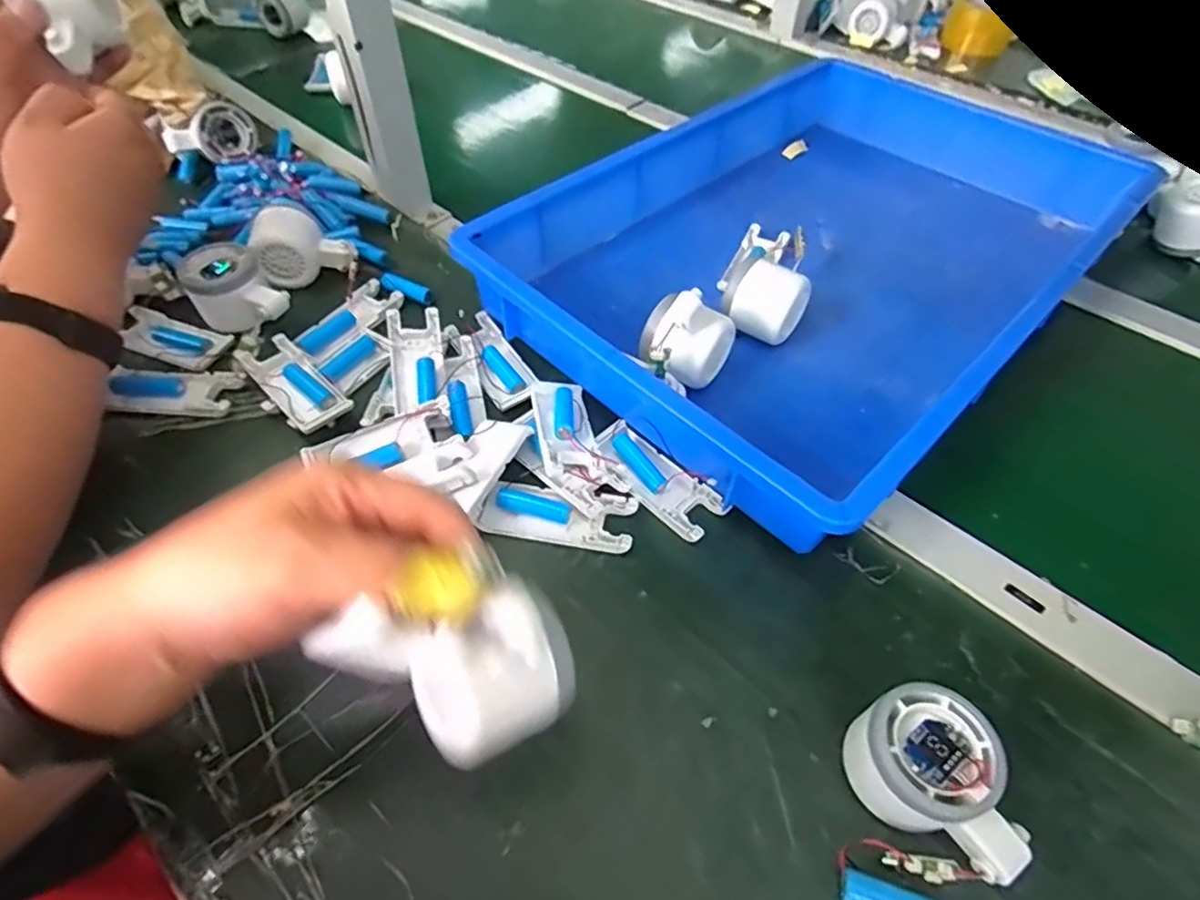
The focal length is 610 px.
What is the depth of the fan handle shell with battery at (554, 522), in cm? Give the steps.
Endpoints: (479, 512), (632, 538)
Real size ≈ 10.4 cm
Size in pixels = sqrt((632 - 479)^2 + (538 - 512)^2) = 155 px
Depth = focal length * real size / size in pixels = 610 * 10.4 / 155 = 40.9 cm
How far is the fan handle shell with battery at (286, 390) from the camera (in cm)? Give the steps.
Endpoints: (235, 350), (318, 430)
Real size ≈ 8.7 cm
Size in pixels = sqrt((318 - 235)^2 + (430 - 350)^2) = 115 px
Depth = focal length * real size / size in pixels = 610 * 8.7 / 115 = 46.1 cm
